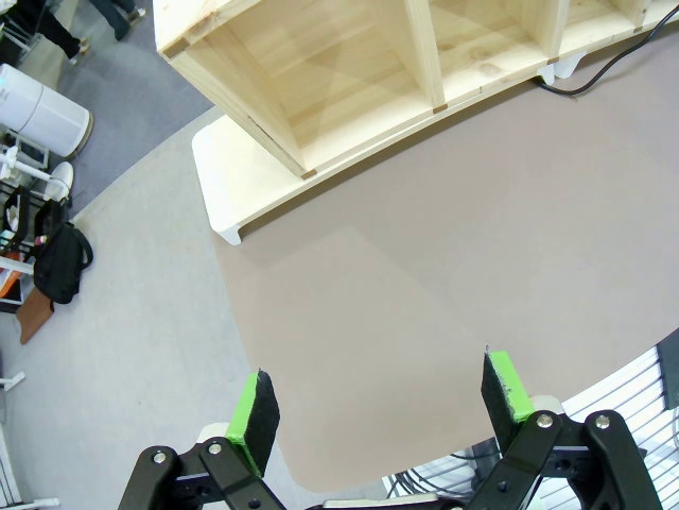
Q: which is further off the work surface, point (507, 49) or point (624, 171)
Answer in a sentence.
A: Of point (507, 49) and point (624, 171), point (507, 49) is higher.
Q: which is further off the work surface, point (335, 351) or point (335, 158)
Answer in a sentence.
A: Of point (335, 351) and point (335, 158), point (335, 158) is higher.
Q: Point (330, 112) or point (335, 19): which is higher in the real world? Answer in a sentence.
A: The one that's higher is point (335, 19).
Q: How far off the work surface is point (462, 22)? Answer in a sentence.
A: Relative to the work surface, the height of point (462, 22) is 0.070 m.
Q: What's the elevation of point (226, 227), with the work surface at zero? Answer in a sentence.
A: Point (226, 227) is 0.055 m above the work surface.
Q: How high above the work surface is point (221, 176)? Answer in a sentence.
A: Measured up from the work surface, point (221, 176) is at 0.051 m.
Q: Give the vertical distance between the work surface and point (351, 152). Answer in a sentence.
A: Point (351, 152) is 0.062 m above the work surface.
